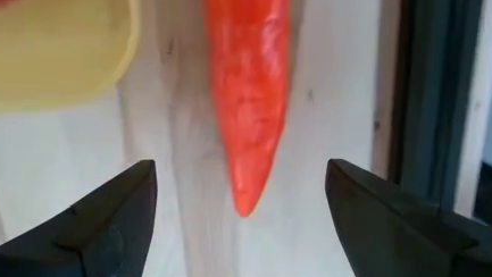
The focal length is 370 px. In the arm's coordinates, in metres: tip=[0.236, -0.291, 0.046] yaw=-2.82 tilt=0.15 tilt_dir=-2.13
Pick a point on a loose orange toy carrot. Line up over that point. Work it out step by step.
Loose orange toy carrot: at (247, 44)
Where the gripper would land: (222, 140)
Offset right in the image ≈ 0.007 m
Offset up in the image ≈ 0.037 m
Image right, in the arm's axes = (cos(yaw), sin(yaw)) = (cos(-2.82), sin(-2.82)) = (-0.949, -0.316)
Image up, in the arm's axes = (-sin(yaw), cos(yaw)) = (0.316, -0.949)
Move = offset right × image right + offset up × image up = 0.007 × (-0.949, -0.316) + 0.037 × (0.316, -0.949) = (0.005, -0.037) m
Goal = tip + move = (0.236, -0.291) + (0.005, -0.037) = (0.241, -0.328) m
Distance to move = √(0.005² + (-0.037)²) = 0.037 m
Lined up before the move (within 0.02 m)? 0.037 ≥ 0.02, so no
